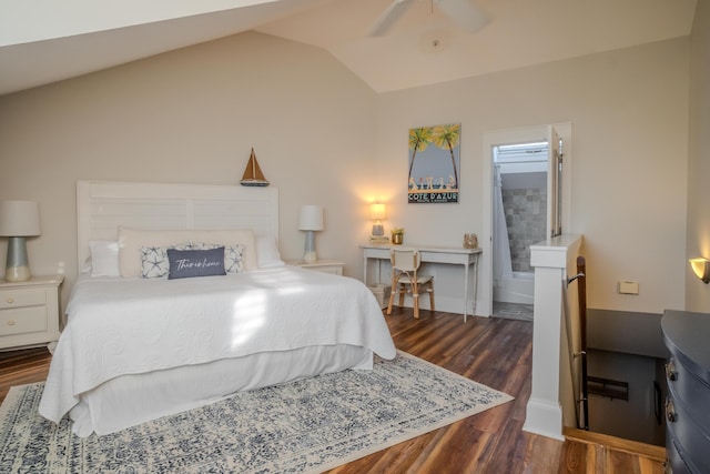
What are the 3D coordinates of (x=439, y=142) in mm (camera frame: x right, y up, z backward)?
(1047, 1163, -5176)

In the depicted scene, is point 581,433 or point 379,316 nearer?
point 581,433

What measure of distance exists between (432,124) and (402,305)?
90.8 inches

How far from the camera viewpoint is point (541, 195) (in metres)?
6.24

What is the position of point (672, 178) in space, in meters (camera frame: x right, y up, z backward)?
(2.93, 0.54, -3.86)

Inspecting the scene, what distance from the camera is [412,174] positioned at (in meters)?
5.41

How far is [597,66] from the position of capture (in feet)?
13.7

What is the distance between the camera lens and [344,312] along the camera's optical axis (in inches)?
117

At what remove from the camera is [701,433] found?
0.95 metres

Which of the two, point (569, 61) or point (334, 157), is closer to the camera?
point (569, 61)

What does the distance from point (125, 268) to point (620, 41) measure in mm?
4927

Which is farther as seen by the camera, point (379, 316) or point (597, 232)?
point (597, 232)

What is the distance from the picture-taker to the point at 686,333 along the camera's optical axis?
109 cm

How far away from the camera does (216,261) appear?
3.50 metres

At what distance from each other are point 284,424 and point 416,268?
8.90ft

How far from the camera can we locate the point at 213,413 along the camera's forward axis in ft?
7.88

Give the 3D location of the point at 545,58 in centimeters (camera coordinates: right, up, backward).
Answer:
(200, 188, -441)

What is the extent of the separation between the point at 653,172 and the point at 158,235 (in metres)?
4.59

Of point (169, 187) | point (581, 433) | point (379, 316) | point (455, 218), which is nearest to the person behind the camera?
point (581, 433)

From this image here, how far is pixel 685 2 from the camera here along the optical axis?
350cm

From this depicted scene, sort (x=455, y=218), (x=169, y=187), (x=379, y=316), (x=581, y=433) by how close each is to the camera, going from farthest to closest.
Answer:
(x=455, y=218), (x=169, y=187), (x=379, y=316), (x=581, y=433)

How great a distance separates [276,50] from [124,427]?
4.09 m

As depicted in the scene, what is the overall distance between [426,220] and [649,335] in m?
2.59
